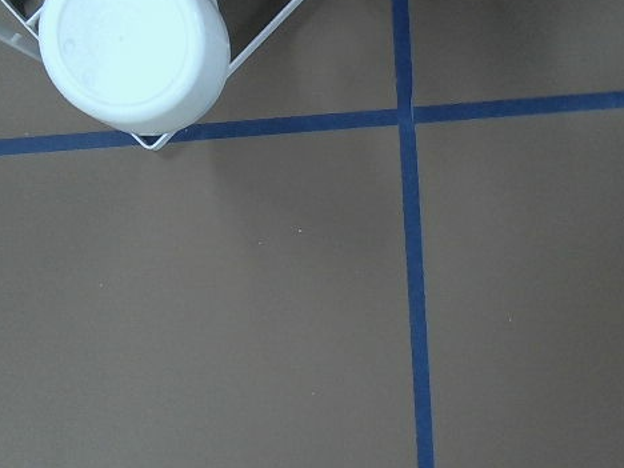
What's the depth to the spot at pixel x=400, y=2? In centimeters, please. About 36.6 cm from the camera.
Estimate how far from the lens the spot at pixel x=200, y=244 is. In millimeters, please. Its depth is about 371 mm.
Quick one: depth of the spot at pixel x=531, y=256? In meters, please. Roughly 0.376 m.
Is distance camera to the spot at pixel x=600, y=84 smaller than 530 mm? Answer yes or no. yes
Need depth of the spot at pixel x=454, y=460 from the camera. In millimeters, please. It's roughly 379 mm from the lens.
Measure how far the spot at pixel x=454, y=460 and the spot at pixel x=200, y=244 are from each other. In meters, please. I get 0.199 m.
